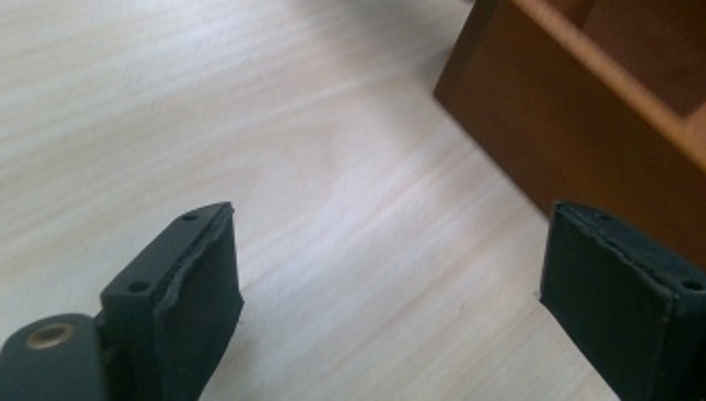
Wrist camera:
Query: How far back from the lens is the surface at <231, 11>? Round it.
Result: 17cm.
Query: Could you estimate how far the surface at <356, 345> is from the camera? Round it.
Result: 12cm.
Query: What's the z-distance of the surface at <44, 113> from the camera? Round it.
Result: 14cm.
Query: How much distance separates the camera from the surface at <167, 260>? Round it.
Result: 7cm.
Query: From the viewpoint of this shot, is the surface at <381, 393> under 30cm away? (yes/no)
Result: Yes.
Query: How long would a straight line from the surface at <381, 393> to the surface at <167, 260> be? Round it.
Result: 8cm.
